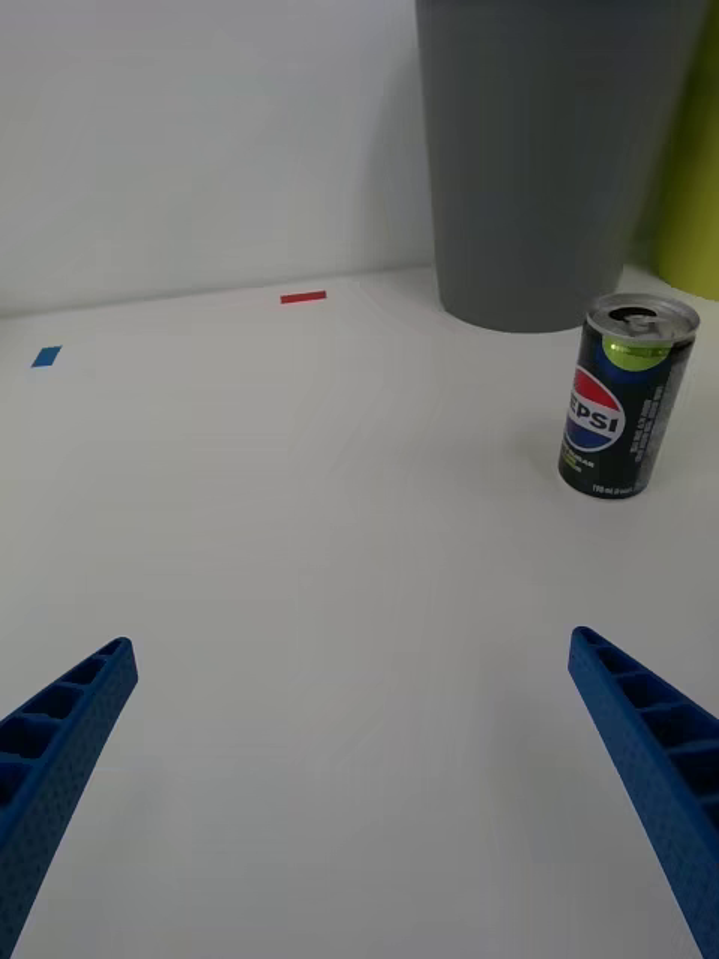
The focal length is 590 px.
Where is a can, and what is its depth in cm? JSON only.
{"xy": [629, 367], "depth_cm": 28.2}
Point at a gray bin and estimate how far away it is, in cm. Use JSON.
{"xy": [542, 152], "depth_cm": 40.3}
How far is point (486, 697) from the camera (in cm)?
24.4
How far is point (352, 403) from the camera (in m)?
0.438
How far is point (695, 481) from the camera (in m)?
0.344
